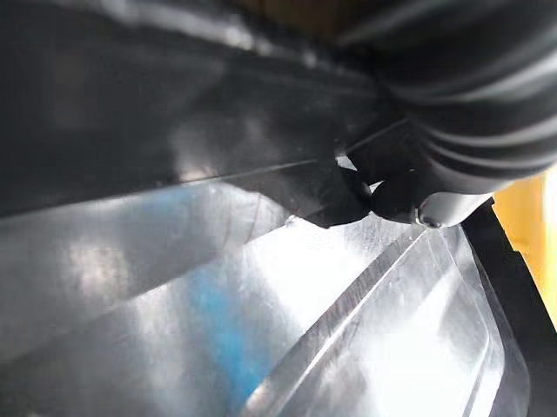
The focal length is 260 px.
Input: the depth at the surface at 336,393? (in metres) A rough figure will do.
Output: It's about 0.08 metres away.
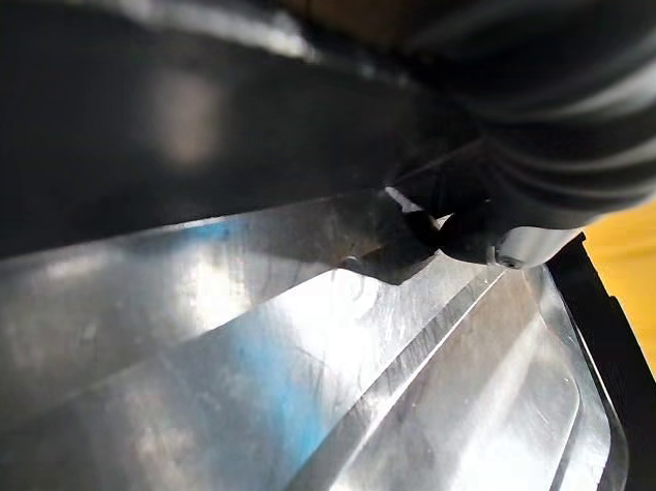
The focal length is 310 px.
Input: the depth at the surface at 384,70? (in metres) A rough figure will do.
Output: It's about 0.04 metres away.
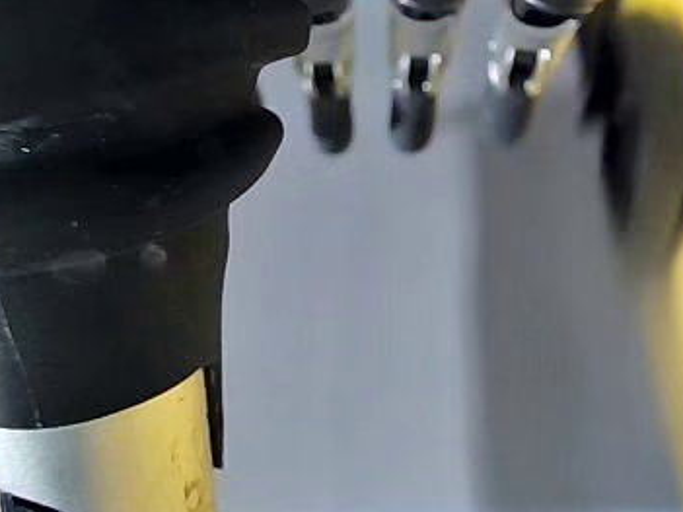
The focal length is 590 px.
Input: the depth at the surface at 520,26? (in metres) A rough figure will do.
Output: It's about 0.14 metres away.
